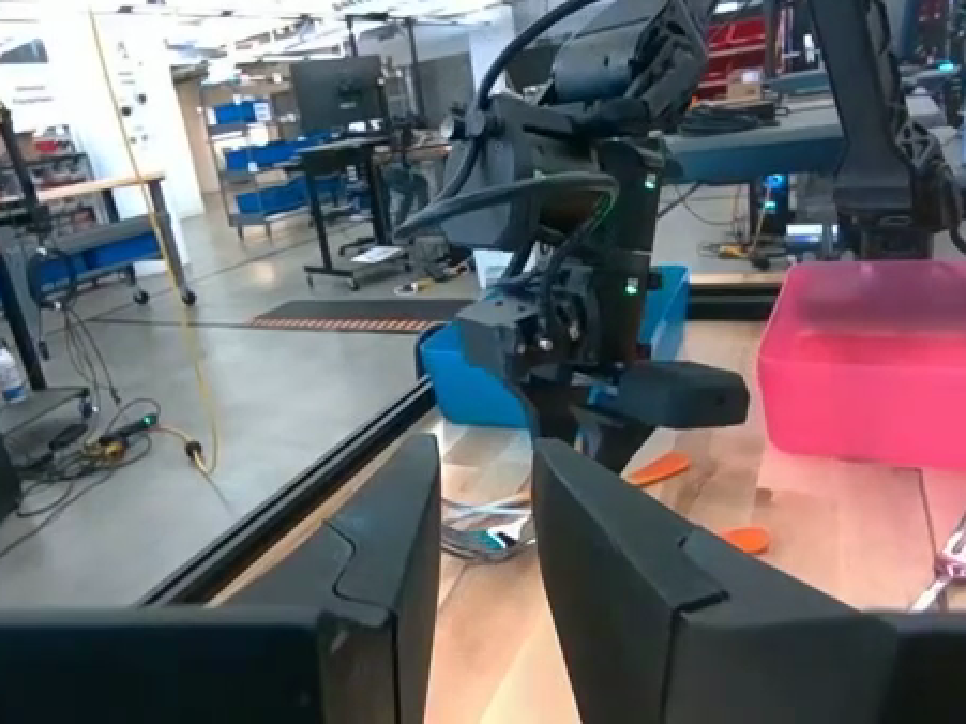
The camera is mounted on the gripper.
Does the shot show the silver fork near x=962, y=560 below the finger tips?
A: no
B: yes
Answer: B
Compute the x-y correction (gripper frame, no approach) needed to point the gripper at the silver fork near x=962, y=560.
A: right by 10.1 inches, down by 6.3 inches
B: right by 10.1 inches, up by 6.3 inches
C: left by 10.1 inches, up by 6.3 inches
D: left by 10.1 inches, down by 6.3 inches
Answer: A
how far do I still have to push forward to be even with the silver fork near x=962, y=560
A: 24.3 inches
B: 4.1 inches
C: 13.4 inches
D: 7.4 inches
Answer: D
